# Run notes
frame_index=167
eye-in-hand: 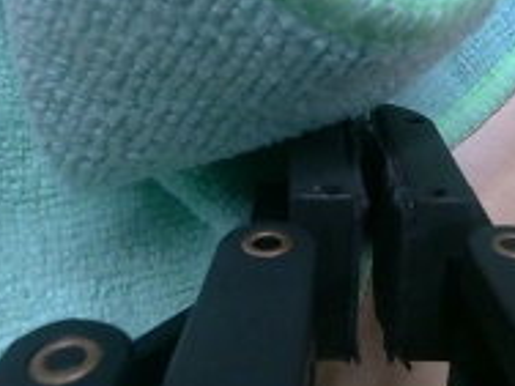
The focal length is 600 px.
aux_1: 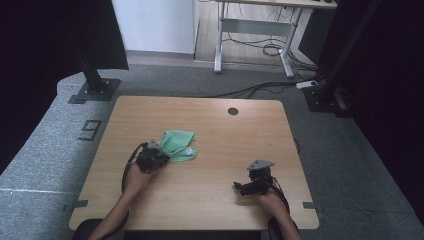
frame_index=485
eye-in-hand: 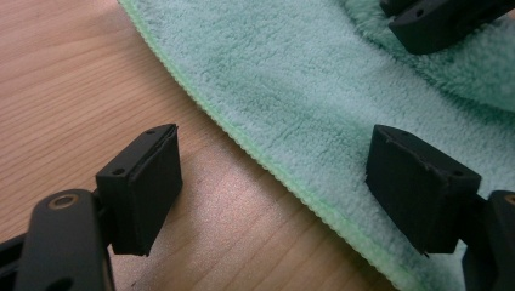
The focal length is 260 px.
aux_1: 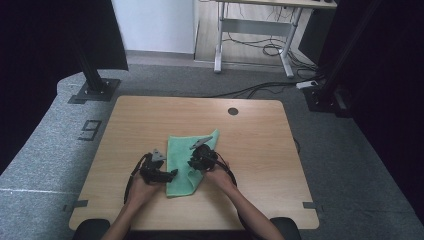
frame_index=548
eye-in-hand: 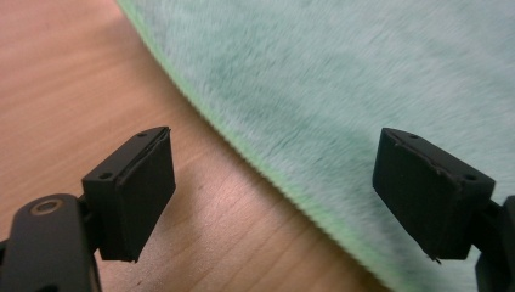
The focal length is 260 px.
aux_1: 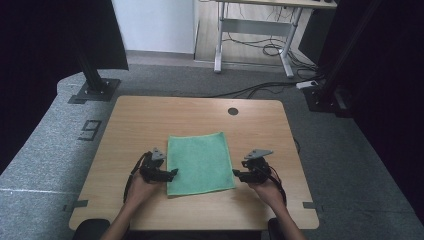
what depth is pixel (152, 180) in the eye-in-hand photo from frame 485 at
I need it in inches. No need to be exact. 3 inches
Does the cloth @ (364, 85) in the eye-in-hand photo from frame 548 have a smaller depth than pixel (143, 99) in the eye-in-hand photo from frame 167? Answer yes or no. no
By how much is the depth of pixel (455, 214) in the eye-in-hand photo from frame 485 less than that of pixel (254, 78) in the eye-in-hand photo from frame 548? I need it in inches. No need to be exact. 2 inches
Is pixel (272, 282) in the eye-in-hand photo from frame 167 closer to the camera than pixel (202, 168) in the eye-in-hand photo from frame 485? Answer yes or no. yes
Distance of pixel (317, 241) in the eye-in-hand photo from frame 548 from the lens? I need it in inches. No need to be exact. 4 inches
